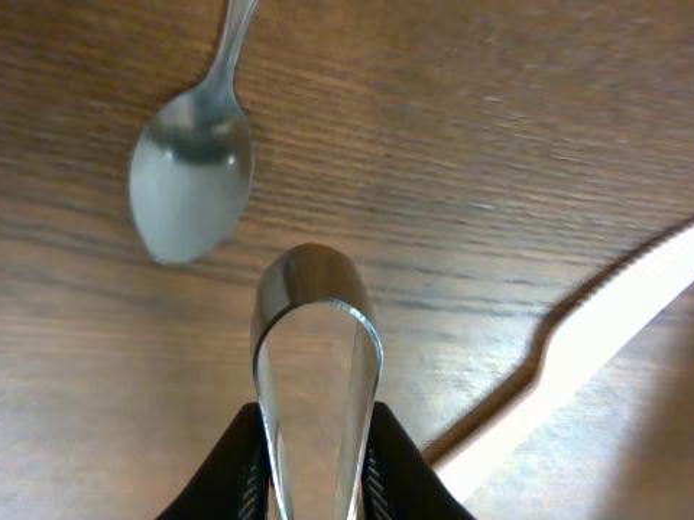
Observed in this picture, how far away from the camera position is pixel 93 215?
0.374ft

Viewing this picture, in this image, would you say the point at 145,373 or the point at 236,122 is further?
the point at 145,373

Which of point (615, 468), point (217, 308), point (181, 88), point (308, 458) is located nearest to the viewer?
point (181, 88)

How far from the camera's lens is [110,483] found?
145mm

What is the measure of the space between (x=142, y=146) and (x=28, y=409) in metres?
0.089

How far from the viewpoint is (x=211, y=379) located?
13.8 centimetres

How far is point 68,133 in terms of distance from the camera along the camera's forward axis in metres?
0.106

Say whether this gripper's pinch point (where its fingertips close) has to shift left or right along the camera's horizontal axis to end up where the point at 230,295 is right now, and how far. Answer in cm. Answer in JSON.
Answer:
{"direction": "left", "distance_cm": 2.6}

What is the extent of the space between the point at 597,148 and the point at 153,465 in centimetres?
16.5

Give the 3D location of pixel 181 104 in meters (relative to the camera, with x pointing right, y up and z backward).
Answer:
(-0.038, 0.036, -0.106)

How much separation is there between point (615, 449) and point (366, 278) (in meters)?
0.131

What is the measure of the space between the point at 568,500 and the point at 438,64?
0.178 m

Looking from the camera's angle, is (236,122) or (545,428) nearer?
(236,122)

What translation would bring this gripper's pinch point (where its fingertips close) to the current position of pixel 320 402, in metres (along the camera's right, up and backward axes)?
(-0.002, -0.011, -0.054)

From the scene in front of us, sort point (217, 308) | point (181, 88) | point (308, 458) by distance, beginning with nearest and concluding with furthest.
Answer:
point (181, 88) → point (217, 308) → point (308, 458)

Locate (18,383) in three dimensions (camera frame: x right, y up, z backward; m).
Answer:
(-0.093, -0.035, -0.126)

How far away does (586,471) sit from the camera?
0.189 metres

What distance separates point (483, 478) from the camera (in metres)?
0.178

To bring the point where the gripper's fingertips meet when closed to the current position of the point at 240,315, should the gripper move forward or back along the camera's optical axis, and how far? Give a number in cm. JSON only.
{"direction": "forward", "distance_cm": 3.8}

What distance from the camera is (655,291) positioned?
158 mm

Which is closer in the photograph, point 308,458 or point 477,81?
point 477,81

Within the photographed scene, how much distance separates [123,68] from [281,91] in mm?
36

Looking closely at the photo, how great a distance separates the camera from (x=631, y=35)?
0.413 ft

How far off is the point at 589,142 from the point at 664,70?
2.6 cm

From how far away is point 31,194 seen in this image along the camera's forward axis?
0.109 metres

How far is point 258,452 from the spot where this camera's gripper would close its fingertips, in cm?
1.8

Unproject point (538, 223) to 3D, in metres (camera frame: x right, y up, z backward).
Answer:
(0.056, 0.011, -0.141)
